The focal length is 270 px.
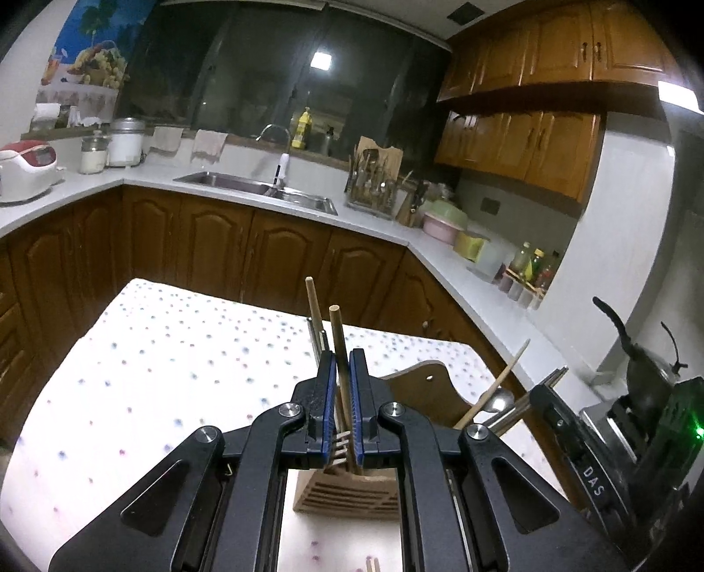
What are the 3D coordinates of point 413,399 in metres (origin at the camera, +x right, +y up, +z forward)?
(0.062, -0.091, 0.206)

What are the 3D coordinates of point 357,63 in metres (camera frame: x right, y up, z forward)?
(0.128, 1.544, 1.381)

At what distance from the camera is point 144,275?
1155mm

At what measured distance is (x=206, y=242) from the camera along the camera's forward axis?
113.1 cm

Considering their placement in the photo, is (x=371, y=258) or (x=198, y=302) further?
(x=371, y=258)

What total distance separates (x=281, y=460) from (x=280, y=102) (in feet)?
6.306

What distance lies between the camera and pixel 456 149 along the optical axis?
4.544 feet

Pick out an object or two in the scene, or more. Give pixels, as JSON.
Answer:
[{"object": "dark window", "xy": [282, 75]}]

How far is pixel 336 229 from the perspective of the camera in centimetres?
118.1

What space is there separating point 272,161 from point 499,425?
1668 mm

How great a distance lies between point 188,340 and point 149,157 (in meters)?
1.677

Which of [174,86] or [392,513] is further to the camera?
[174,86]

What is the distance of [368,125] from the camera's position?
1.583m

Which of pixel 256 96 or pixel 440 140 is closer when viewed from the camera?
pixel 256 96

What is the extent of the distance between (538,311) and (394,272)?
0.711 metres

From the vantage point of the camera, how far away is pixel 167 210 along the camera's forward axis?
1.028 meters

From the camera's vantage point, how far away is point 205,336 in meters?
0.389

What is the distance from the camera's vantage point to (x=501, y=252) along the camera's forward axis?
1030mm
